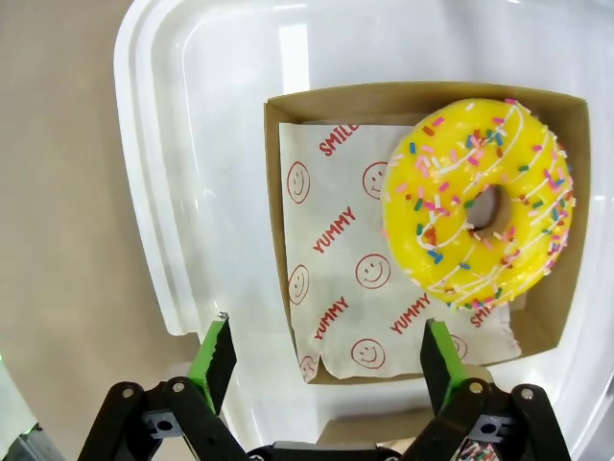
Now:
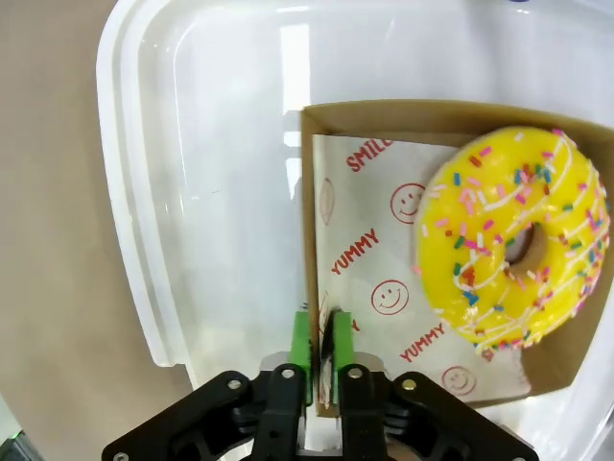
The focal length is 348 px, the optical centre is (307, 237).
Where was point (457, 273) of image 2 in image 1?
[419, 233]
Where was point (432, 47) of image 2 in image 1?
[394, 35]
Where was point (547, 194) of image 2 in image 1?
[500, 156]
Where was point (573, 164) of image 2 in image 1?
[525, 128]
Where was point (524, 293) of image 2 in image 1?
[490, 252]
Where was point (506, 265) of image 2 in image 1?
[469, 226]
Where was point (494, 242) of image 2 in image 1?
[452, 203]
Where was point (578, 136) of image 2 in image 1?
[538, 106]
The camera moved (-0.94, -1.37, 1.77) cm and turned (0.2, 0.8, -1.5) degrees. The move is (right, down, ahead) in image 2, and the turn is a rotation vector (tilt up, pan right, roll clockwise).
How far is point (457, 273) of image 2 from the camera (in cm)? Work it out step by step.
Match in image 1: (419, 233)
Lens distortion: too large to triangulate
Estimated depth: about 11.6 cm
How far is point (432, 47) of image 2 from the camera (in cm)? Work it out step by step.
Match in image 1: (394, 35)
Lens distortion: too large to triangulate
Estimated depth: about 11.3 cm
